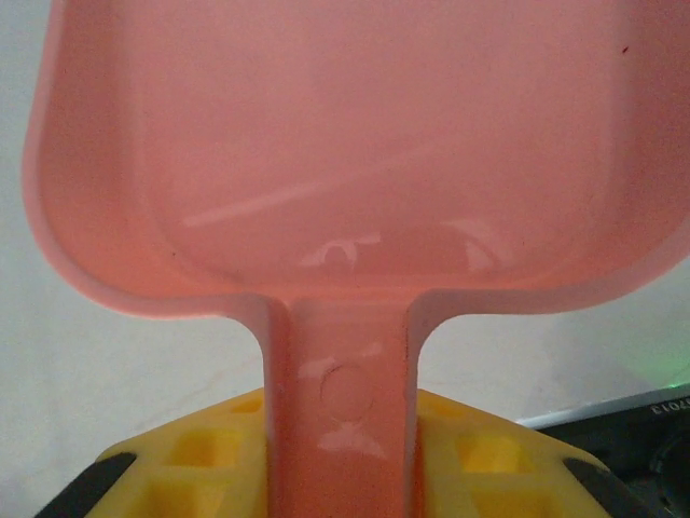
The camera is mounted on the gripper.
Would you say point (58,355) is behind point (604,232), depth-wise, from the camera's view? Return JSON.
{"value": true}

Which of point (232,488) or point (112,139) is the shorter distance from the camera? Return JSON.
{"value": "point (232,488)"}

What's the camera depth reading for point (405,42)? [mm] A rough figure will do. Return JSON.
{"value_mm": 112}

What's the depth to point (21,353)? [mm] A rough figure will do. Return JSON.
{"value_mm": 317}

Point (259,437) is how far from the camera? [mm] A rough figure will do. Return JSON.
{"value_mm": 73}

